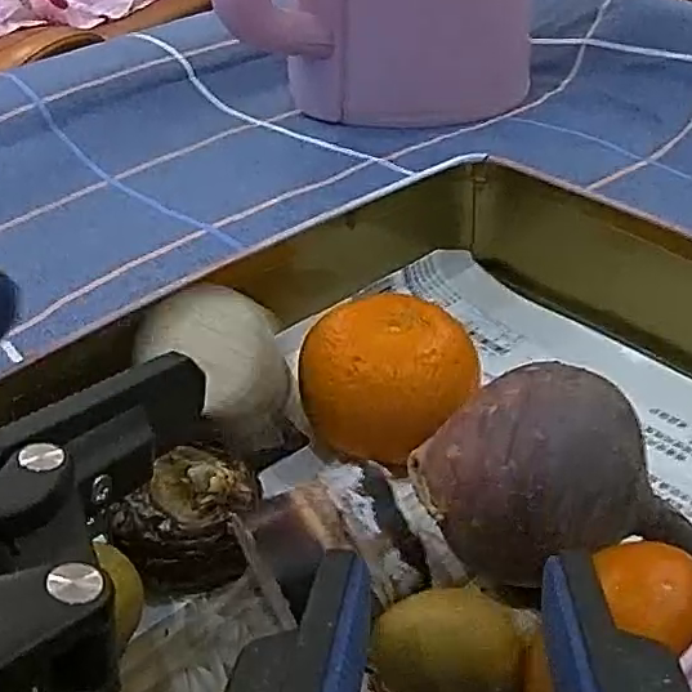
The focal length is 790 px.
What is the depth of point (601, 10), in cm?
43.7
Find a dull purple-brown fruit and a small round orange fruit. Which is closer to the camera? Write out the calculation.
Dull purple-brown fruit: at (536, 472), depth ≈ 14.7 cm
Small round orange fruit: at (385, 367), depth ≈ 18.5 cm
Depths: 14.7 < 18.5
Closer: dull purple-brown fruit
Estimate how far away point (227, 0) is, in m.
0.323
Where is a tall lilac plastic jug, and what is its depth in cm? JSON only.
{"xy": [407, 13], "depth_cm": 36.3}
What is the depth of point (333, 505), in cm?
15.0
